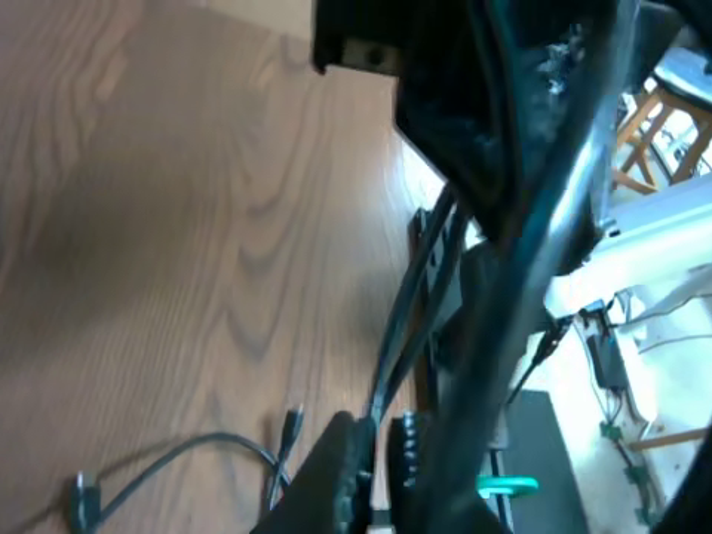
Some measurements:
measured depth of the spot at pixel (110, 116) - 58.3 cm
measured depth of the spot at pixel (206, 438) - 40.5 cm
measured depth of the spot at pixel (622, 405) - 169.6 cm
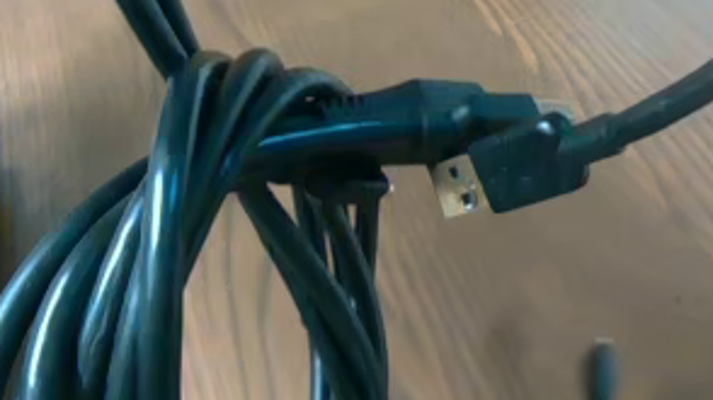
measured depth of the spot at pixel (316, 47) - 64.2 cm
measured depth of the spot at pixel (37, 144) - 58.2 cm
measured depth of the spot at pixel (706, 287) - 42.9 cm
